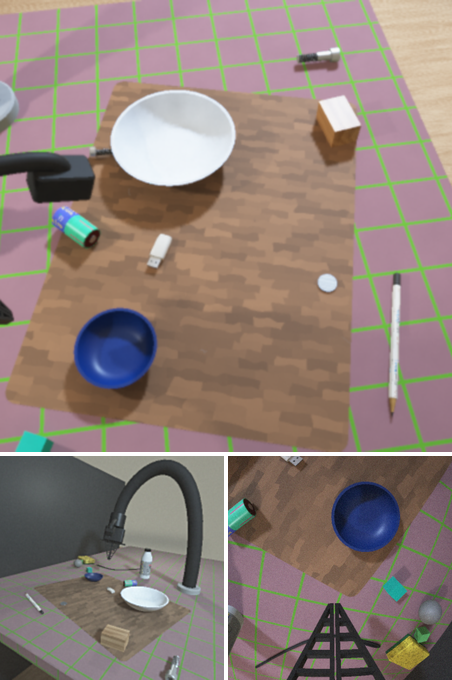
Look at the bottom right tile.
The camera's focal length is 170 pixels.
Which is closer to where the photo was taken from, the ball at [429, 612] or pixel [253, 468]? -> pixel [253, 468]
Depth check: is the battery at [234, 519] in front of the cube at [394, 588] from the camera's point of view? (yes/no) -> Yes.
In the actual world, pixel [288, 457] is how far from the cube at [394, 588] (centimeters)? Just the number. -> 21.1
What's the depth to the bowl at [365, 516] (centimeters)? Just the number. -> 19.2
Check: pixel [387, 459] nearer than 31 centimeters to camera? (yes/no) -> Yes.
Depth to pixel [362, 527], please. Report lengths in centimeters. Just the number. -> 19.7
